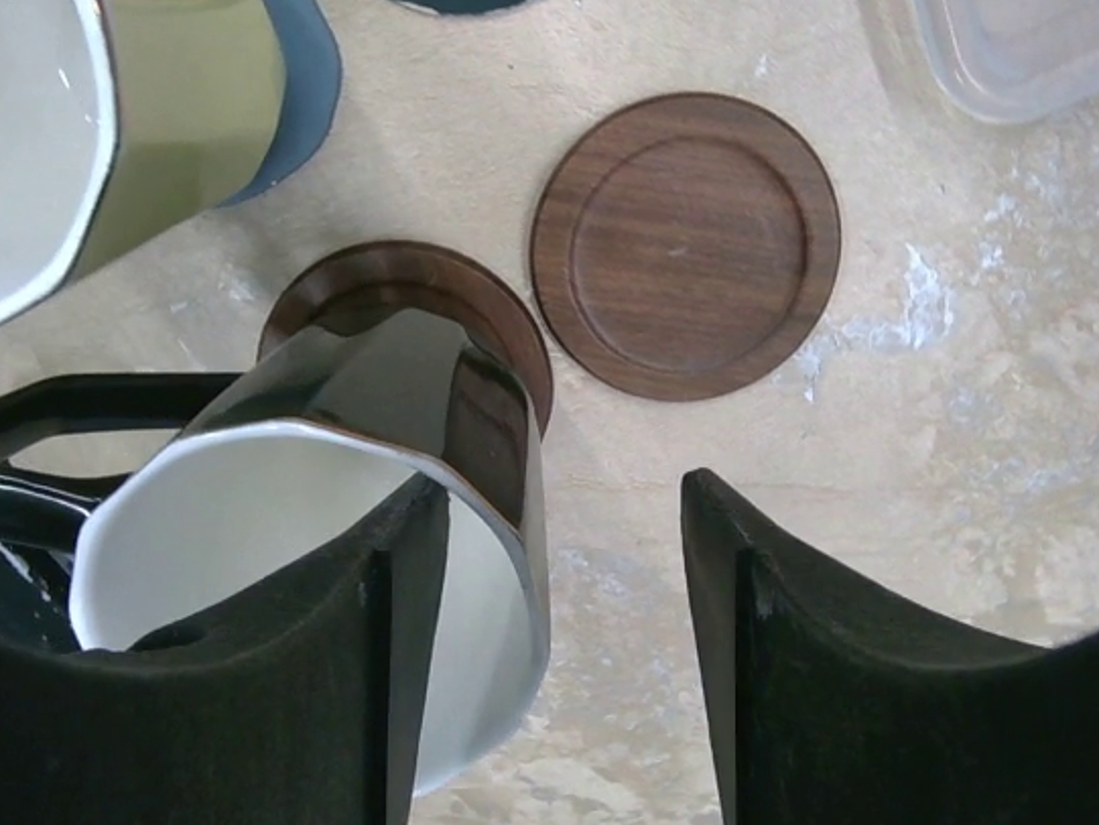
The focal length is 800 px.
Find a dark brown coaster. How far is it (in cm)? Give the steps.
Pixel: (685, 246)
Edge pixels: (531, 246), (839, 246)
Size in the image = 839 - 531 = 308 px
True size ~ 8.9 cm
Depth = focal length * true size / size in the image = 800 * 8.9 / 308 = 23.1 cm
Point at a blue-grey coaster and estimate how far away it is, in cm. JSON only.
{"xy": [309, 51], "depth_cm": 21.2}
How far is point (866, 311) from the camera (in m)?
0.24
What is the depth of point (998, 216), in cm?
23.5
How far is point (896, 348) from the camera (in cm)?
24.9
